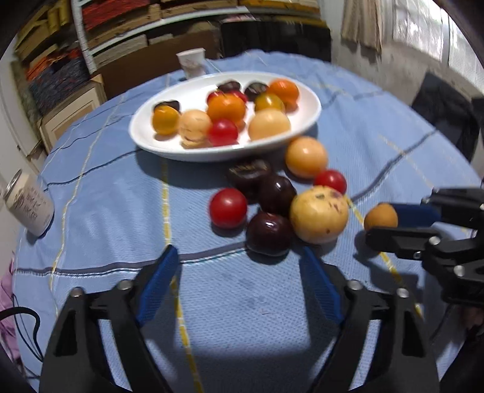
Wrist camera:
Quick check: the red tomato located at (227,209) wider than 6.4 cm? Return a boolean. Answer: False
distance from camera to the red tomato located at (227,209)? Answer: 12.8 cm.
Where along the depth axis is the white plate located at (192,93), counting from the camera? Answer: 28.4 cm.
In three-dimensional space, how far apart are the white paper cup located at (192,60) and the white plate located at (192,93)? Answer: 18.0 cm.
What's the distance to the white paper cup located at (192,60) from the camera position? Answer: 36.0 cm.
